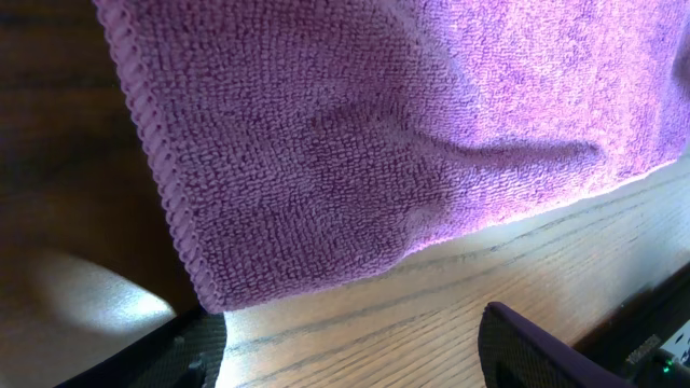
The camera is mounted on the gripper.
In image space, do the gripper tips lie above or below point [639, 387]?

above

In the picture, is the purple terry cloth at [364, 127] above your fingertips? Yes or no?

yes

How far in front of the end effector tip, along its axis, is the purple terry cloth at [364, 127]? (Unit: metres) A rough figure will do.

about 0.02 m

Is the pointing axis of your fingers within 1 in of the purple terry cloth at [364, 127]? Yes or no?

no

